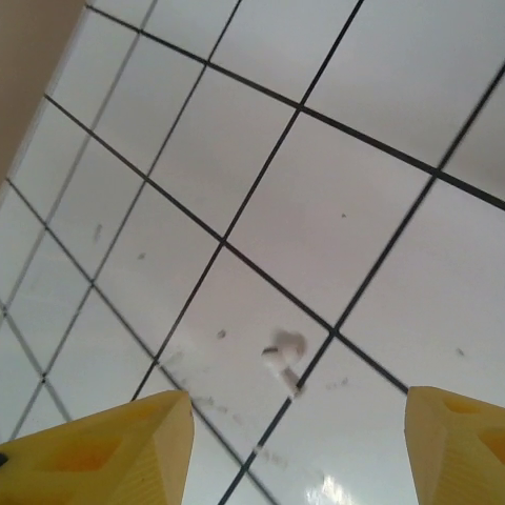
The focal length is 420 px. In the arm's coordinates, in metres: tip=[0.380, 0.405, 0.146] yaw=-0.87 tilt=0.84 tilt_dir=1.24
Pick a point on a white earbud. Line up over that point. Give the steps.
White earbud: at (287, 352)
Spot straight below the gripper: (429, 379)
Offset right in the image ≈ -0.079 m
Offset up in the image ≈ 0.014 m
Image right, in the arm's axes = (cos(yaw), sin(yaw)) = (cos(-0.87), sin(-0.87)) = (0.645, -0.764)
Image up, in the arm's axes = (-sin(yaw), cos(yaw)) = (0.764, 0.645)
Move = offset right * image right + offset up * image up = -0.079 * (0.645, -0.764) + 0.014 * (0.764, 0.645) = (-0.040, 0.069) m
New position = tip + move = (0.380, 0.405) + (-0.040, 0.069) = (0.340, 0.474) m
Length of the move = sqrt((-0.040)^2 + 0.069^2) = 0.080 m
Lined up before moving (within 0.02 m)? 0.080 >= 0.02, so no
